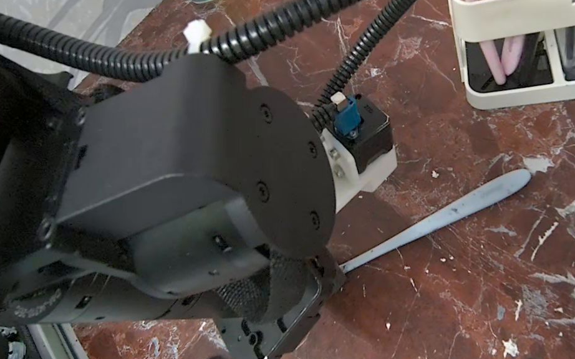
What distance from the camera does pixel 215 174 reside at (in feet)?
0.39

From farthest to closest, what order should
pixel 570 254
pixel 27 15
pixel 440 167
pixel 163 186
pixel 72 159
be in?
pixel 27 15 → pixel 440 167 → pixel 570 254 → pixel 72 159 → pixel 163 186

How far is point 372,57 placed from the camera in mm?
409

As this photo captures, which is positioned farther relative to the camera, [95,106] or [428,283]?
[428,283]

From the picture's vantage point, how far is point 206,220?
0.14 metres

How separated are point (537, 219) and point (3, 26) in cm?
31.1

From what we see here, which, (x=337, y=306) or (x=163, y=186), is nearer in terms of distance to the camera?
(x=163, y=186)

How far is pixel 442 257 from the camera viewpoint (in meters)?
0.30

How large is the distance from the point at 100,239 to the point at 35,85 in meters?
0.07

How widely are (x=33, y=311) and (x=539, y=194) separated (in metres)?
0.29

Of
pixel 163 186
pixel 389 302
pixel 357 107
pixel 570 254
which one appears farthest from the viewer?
pixel 389 302

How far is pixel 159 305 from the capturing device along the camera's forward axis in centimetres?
19.7

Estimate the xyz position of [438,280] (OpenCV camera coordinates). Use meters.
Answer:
(0.110, 0.068, 0.298)

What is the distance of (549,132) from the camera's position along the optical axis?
29.7 centimetres

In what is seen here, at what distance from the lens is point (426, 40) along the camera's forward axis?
38.7 cm

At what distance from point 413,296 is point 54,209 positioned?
0.778ft

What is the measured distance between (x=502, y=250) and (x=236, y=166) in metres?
0.23

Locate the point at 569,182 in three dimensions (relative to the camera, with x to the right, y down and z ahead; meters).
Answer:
(0.206, 0.003, 0.277)

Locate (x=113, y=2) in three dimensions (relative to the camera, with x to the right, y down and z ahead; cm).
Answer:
(-24.7, -24.5, 65.4)

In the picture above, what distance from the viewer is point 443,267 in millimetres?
299

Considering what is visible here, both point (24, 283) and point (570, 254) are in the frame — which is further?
point (570, 254)

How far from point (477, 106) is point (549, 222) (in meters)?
0.10

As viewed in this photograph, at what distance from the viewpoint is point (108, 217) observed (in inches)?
5.35
